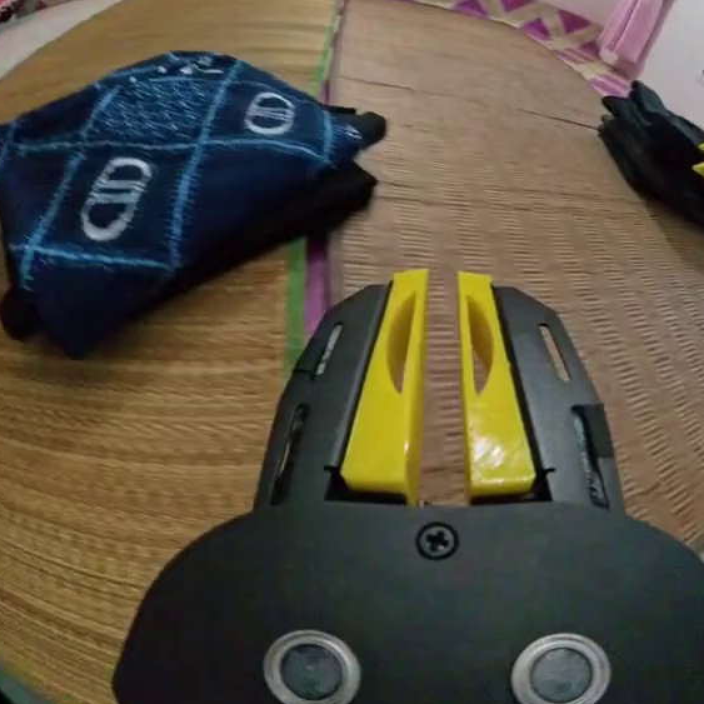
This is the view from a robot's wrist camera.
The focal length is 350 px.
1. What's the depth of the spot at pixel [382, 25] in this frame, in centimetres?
83.0 cm from the camera.
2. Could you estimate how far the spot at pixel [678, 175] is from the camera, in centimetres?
I'd say 41.2 cm.
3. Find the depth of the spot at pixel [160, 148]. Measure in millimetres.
It's about 266 mm away.
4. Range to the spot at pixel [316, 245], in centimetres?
35.6 cm.
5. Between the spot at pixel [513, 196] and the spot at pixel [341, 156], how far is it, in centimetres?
The distance is about 25.8 cm.
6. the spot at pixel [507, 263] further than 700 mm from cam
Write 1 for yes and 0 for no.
0
